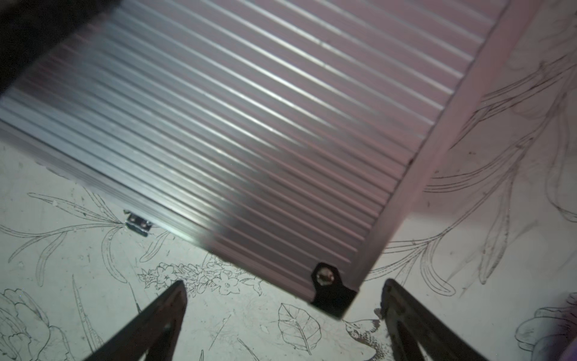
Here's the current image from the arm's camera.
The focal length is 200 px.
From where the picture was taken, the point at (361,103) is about 0.07m away.
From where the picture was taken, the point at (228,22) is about 0.07m away.
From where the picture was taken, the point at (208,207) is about 0.08m away.
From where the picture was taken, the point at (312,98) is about 0.07m away.
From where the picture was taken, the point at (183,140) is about 0.08m away.
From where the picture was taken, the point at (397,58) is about 0.07m away.
